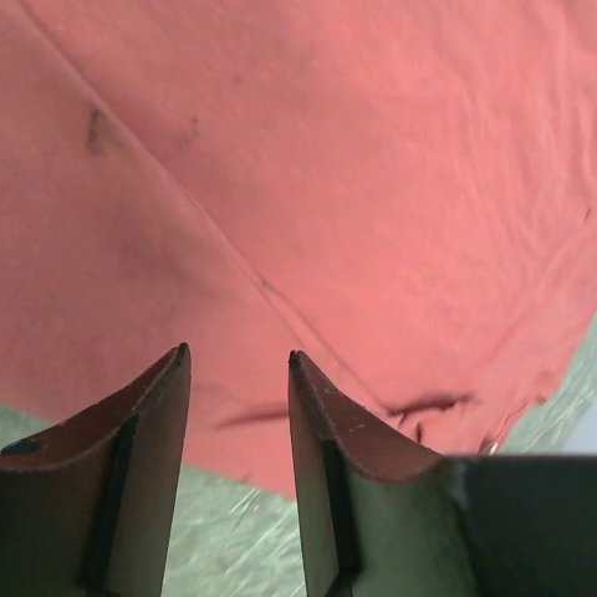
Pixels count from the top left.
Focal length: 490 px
[INFO] side shift to align with the red cloth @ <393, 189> (centimetres; use signs: + is right): 8.1
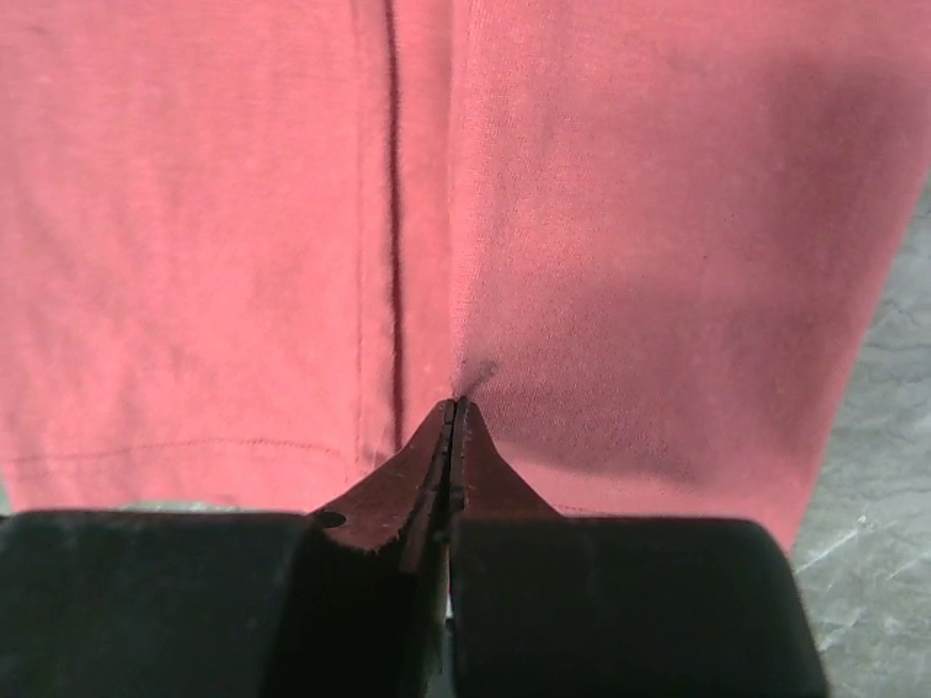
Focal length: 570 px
[INFO] side shift to align with the red cloth @ <661, 195> (centimetres; positive means right): 4.7
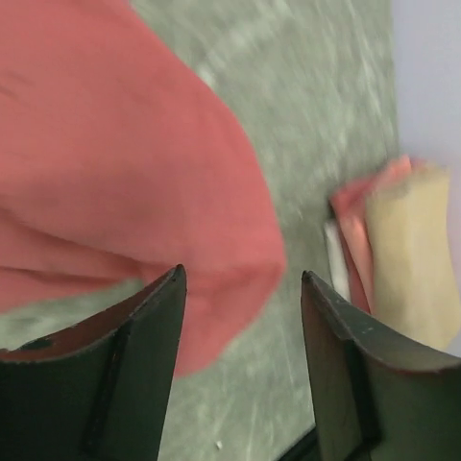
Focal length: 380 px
[INFO] side shift to align with the red cloth @ <104, 170> (centimetres; use signs: + is right): -9.8
